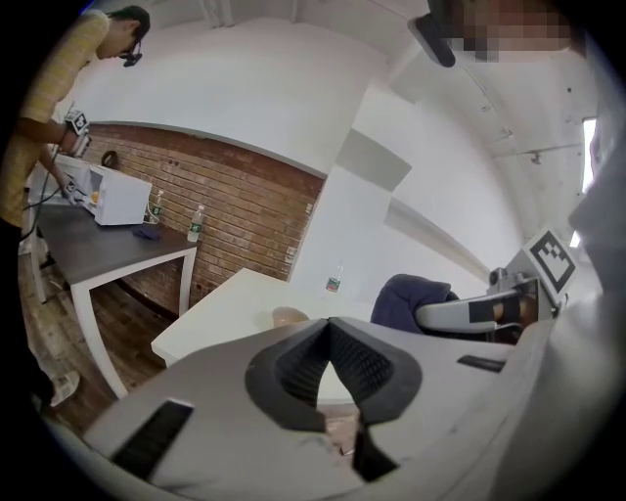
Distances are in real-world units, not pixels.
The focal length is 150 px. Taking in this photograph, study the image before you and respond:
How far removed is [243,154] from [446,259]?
6.443ft

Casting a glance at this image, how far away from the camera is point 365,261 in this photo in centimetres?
83.1

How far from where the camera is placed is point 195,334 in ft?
0.757

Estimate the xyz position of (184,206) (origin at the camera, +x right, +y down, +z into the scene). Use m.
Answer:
(-0.879, -0.261, 0.748)

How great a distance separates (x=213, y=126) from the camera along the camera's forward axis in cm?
60.9

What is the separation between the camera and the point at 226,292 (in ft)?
1.451

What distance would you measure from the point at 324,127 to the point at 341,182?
37.2 cm

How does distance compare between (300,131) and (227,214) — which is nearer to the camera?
(300,131)

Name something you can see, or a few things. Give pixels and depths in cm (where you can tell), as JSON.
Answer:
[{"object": "small tan bowl", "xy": [289, 316], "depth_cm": 41.7}, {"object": "dark table", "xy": [88, 245]}, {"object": "dark blue cloth", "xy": [405, 299]}]

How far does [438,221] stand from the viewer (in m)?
0.941

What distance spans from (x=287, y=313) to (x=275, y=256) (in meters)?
0.549

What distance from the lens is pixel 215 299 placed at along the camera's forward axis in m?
0.376

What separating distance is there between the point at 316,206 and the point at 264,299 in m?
0.512

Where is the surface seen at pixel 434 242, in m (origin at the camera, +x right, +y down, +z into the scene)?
(1.061, -0.042, 1.142)

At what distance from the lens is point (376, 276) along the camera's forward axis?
103.7 centimetres

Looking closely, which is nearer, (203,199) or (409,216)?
(203,199)

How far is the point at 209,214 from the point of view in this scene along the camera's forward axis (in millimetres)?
796

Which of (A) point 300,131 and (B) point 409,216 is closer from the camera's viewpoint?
(A) point 300,131
